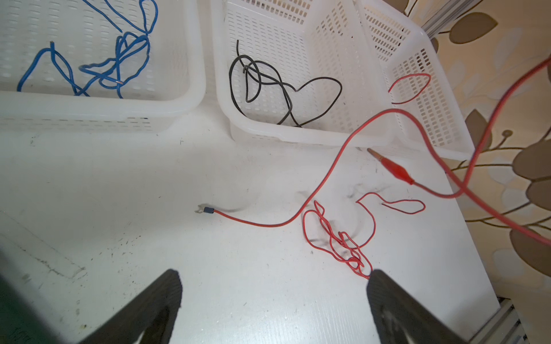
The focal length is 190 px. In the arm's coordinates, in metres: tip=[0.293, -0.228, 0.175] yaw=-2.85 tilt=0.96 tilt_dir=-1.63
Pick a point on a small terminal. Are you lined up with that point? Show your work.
Small terminal: at (205, 209)
Spot straight below the gripper: (212, 270)
Error right in the image ≈ -0.017 m
Error up in the image ≈ 0.066 m
Image right, in the arm's axes = (cos(yaw), sin(yaw)) = (cos(-2.85), sin(-2.85)) = (-0.958, -0.287)
Image up, in the arm's axes = (-sin(yaw), cos(yaw)) = (0.287, -0.958)
Move = error right * image right + error up * image up = -0.017 * (-0.958, -0.287) + 0.066 * (0.287, -0.958) = (0.035, -0.058) m
Goal = tip + move = (0.293, -0.228) + (0.035, -0.058) = (0.328, -0.286) m
Length of the move = sqrt(0.035^2 + (-0.058)^2) = 0.068 m
Lined up (within 0.02 m)? 0.068 >= 0.02, so no
